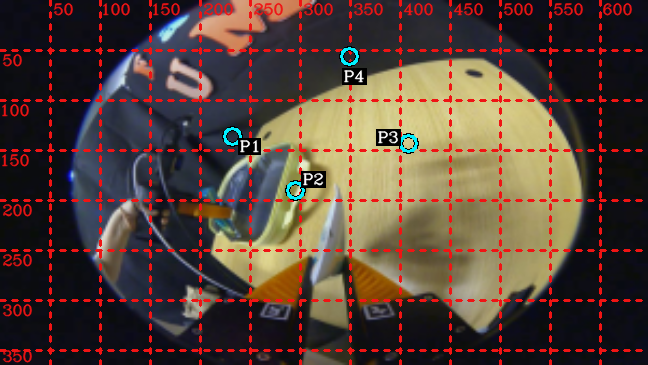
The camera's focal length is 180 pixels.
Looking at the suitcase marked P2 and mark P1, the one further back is mark P1.
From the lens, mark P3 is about 301 millimeters away.
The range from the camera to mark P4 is 411 millimeters.
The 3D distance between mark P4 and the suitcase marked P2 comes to 496 millimeters.
